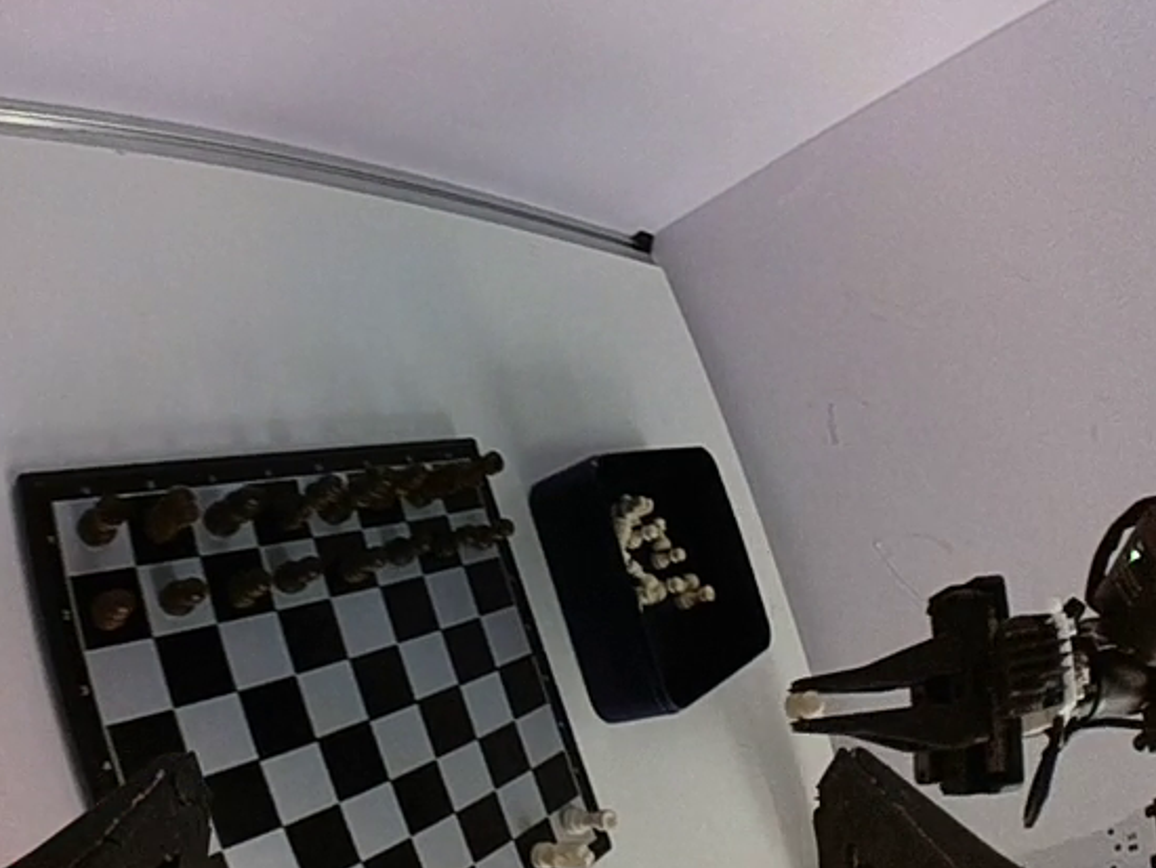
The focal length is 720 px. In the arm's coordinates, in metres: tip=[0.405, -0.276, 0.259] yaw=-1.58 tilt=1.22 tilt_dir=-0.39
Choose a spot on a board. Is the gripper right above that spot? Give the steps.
Board: pixel (377, 728)
Going straight down, the gripper lands at: (96, 805)
Gap right in the picture ≈ 0.126 m
Gap up in the picture ≈ 0.063 m
Picture right, in the arm's axes = (cos(yaw), sin(yaw)) = (cos(-1.58), sin(-1.58)) = (-0.009, -1.000)
Picture up, in the arm's axes = (-sin(yaw), cos(yaw)) = (1.000, -0.009)
Move = gap right × picture right + gap up × picture up = 0.126 × (-0.009, -1.000) + 0.063 × (1.000, -0.009) = (0.062, -0.127) m
Goal = tip + move = (0.405, -0.276) + (0.062, -0.127) = (0.467, -0.403) m
Distance to move = √(0.062² + (-0.127)²) = 0.141 m
Lined up (within 0.02 m)? 0.141 ≥ 0.02, so no
